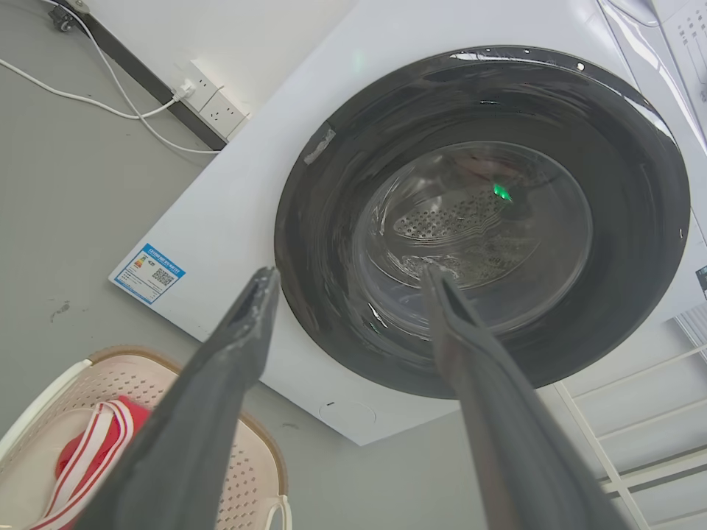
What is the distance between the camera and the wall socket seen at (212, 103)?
Approximately 996 millimetres.
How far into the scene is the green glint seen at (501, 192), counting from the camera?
Approximately 470 millimetres.
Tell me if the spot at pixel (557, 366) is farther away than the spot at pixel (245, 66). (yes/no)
No.
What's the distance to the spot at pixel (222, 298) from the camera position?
Approximately 584 millimetres.
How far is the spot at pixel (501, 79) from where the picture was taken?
Approximately 343 millimetres.
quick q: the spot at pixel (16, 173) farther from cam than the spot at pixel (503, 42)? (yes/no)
Yes.
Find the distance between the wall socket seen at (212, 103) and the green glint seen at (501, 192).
Approximately 870 millimetres.
